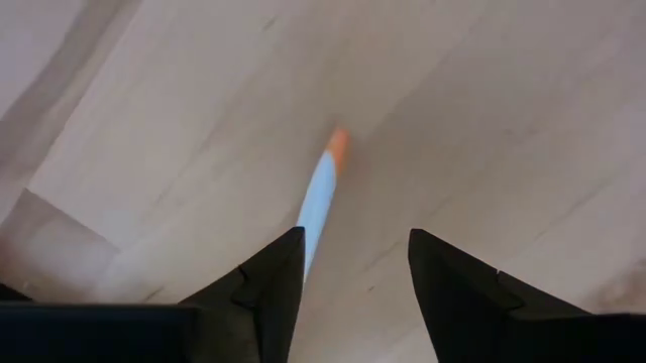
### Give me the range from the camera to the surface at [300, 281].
95 millimetres

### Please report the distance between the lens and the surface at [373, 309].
170 millimetres

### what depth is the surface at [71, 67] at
123 millimetres

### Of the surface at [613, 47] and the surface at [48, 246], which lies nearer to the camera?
the surface at [613, 47]

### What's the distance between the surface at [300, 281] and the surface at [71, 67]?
119 millimetres

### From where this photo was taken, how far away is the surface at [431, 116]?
132 millimetres

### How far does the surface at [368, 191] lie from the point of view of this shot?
144 millimetres

